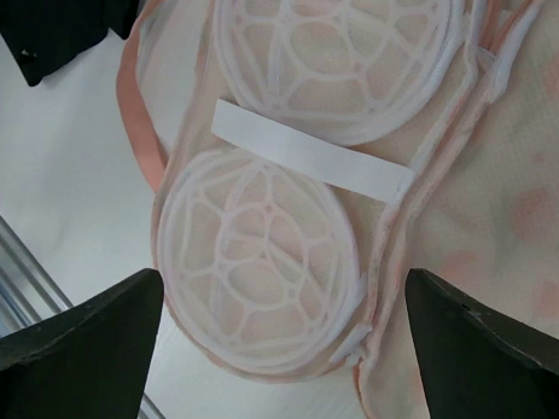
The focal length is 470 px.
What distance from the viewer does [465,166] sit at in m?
0.251

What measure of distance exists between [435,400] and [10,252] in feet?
1.585

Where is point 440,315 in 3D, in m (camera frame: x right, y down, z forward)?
(0.040, 0.026, 0.116)

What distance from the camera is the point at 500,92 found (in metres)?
0.233

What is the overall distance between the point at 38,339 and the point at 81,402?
1.6 cm

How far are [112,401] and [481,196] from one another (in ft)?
0.684

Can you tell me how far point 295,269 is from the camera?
1.018 ft

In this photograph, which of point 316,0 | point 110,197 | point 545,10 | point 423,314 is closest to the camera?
point 423,314

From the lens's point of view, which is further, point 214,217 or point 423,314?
point 214,217

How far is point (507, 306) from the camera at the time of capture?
249 millimetres

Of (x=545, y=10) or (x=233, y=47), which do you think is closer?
(x=545, y=10)

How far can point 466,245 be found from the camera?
25.6cm

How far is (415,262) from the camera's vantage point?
0.269m

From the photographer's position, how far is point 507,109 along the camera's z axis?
0.237 meters

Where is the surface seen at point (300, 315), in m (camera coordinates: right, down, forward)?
(0.013, 0.069, 0.304)

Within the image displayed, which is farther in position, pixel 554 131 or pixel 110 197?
pixel 110 197

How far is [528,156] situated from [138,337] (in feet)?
0.676

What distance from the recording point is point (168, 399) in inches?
15.46

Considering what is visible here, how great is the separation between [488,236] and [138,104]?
0.268 m

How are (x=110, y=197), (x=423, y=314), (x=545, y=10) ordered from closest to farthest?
(x=423, y=314)
(x=545, y=10)
(x=110, y=197)

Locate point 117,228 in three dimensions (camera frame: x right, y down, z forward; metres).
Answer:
(-0.136, 0.016, 0.401)

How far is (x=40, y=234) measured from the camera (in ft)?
1.503

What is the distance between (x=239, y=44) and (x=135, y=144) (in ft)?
0.392
